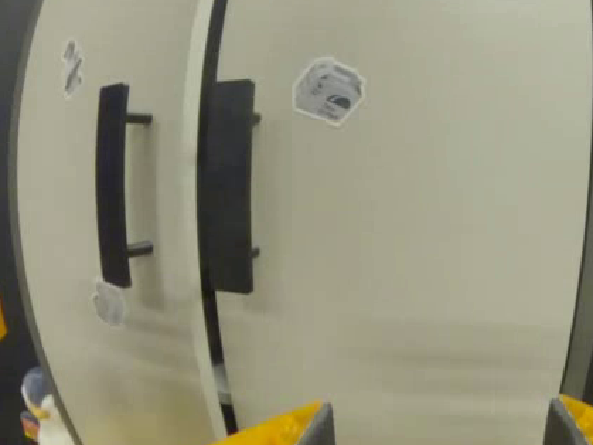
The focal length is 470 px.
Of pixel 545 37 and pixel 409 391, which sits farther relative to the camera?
pixel 409 391

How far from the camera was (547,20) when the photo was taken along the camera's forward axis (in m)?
0.205

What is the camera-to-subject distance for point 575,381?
239mm

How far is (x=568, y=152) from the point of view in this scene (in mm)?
217

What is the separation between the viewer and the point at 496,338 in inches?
9.76

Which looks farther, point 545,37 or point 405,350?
point 405,350

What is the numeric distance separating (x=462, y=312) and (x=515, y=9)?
0.205 metres

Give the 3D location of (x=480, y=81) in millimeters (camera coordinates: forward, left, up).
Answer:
(224, -96, 89)

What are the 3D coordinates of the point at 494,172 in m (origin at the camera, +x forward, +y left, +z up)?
(0.231, -0.107, 0.032)

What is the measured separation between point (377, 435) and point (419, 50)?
0.935ft

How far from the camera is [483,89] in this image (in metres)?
0.224

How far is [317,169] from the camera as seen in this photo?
260 mm

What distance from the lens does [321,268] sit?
27.2cm

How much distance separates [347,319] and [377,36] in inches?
7.50

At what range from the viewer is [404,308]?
10.30 inches

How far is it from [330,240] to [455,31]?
15.3 cm

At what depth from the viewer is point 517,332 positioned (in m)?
0.244

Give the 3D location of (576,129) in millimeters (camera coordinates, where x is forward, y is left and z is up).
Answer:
(213, -151, 61)

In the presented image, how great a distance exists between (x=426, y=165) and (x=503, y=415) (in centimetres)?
19.4

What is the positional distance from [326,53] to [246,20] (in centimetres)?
6.0
